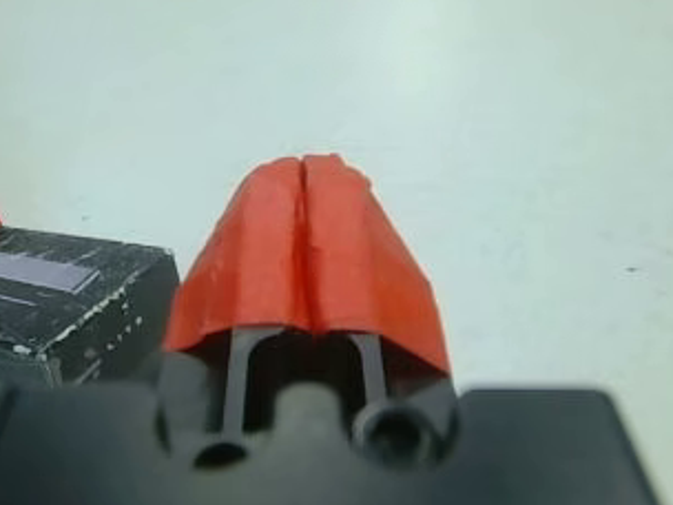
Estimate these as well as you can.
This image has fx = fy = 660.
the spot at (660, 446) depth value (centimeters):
19.5
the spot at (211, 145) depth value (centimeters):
33.3
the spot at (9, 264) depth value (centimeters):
19.5
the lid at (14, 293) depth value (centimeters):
18.3
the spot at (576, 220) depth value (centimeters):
28.4
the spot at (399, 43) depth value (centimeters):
43.4
